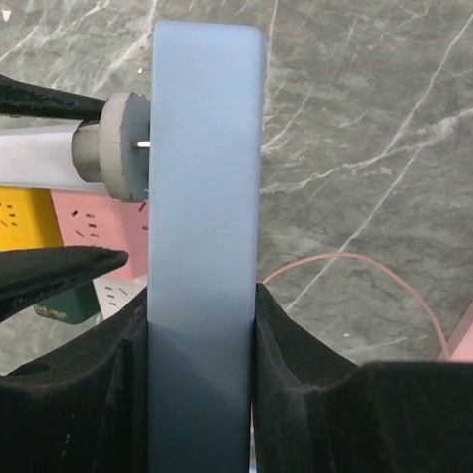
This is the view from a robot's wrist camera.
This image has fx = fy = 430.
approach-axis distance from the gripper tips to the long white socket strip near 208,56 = 1.5 centimetres.
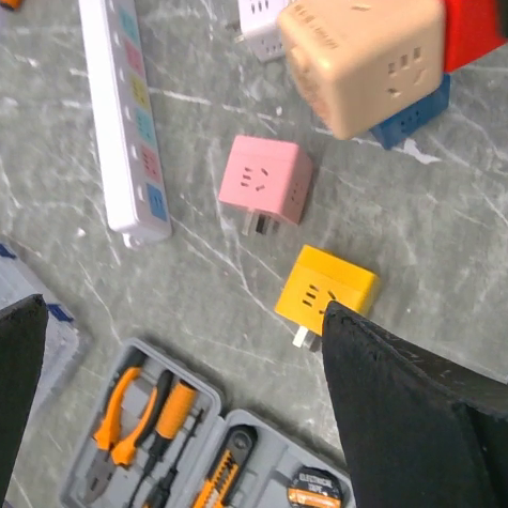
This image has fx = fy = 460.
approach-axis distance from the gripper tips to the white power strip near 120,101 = 30.9 centimetres.
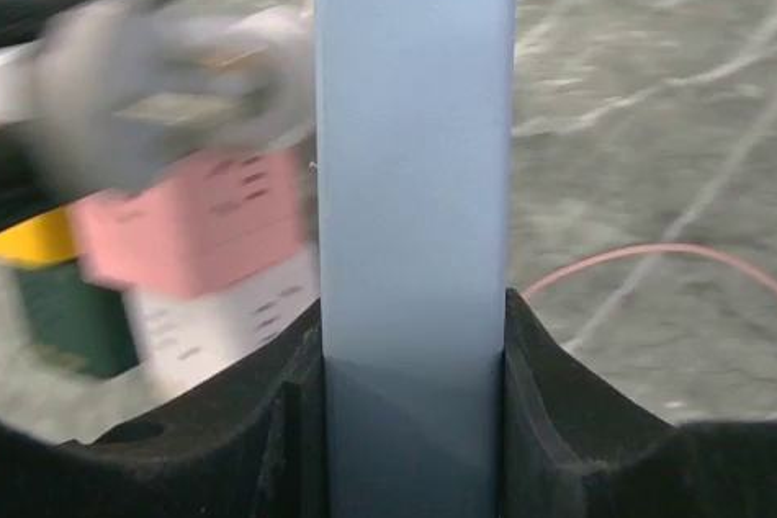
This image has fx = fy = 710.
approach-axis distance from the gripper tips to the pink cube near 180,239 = 6.1 centimetres.
